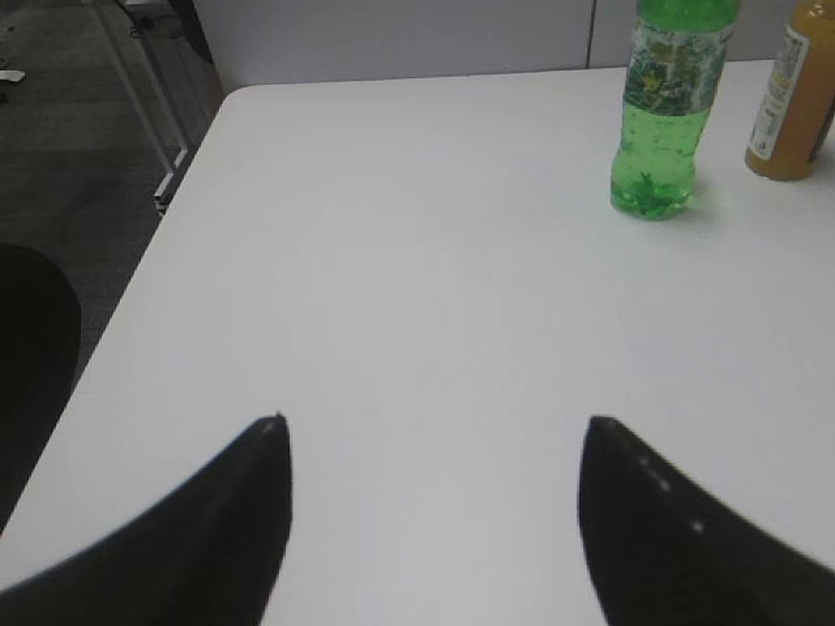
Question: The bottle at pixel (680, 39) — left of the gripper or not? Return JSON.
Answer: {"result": false}

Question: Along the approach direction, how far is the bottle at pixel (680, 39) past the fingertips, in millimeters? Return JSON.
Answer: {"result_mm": 294}

